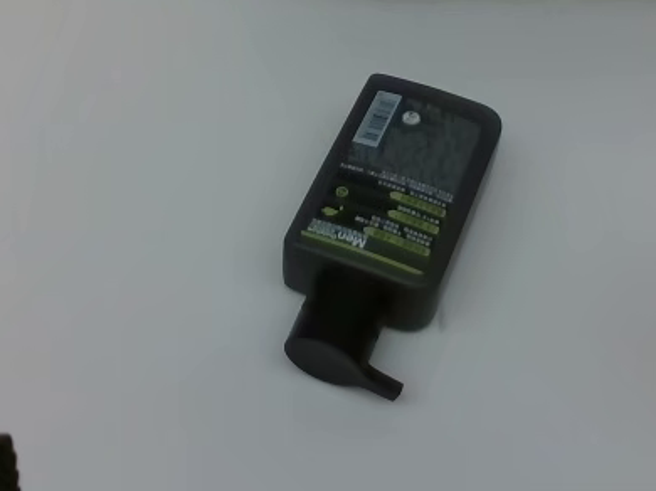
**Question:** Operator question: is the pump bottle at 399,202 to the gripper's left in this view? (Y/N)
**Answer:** N.

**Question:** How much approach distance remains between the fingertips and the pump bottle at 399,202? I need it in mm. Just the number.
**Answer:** 275

